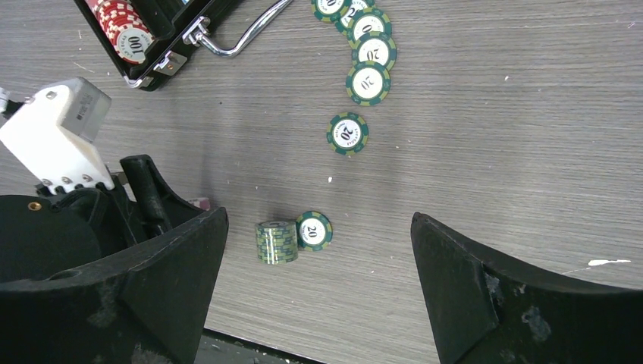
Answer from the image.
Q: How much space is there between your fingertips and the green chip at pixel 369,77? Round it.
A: around 19 cm
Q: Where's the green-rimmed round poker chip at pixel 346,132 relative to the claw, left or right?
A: right
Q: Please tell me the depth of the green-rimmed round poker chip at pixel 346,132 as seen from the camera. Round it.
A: around 31 cm
